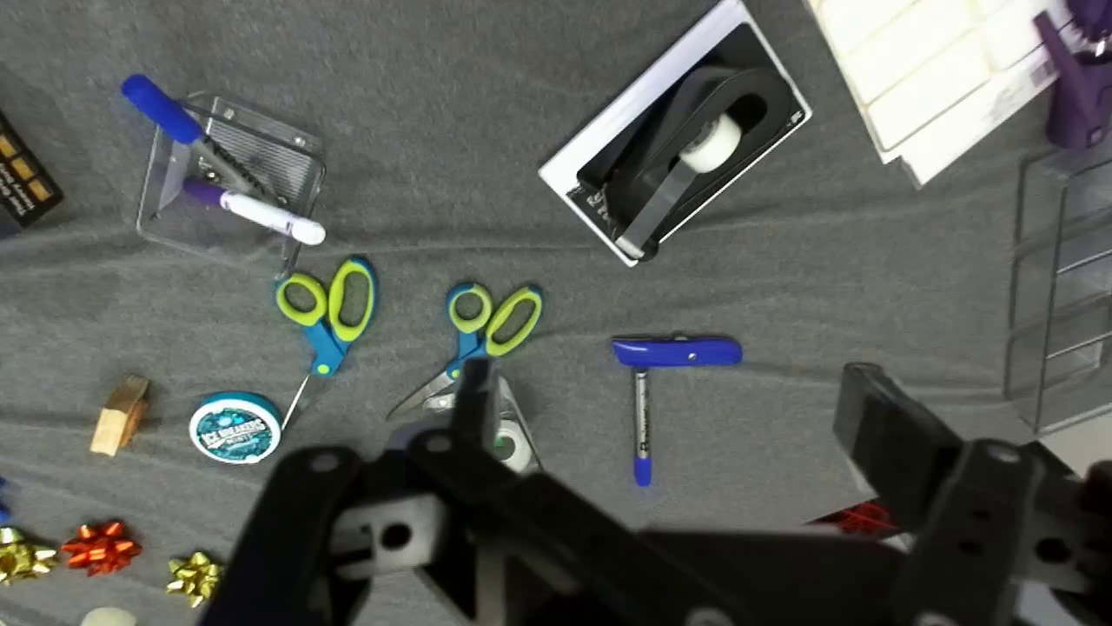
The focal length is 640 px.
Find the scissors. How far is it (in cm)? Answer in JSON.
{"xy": [476, 327], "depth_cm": 58.3}
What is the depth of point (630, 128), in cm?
50.1
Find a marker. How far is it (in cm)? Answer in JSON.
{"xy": [160, 107], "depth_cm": 36.8}
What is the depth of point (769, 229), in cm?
59.0
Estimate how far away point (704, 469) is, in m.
0.76
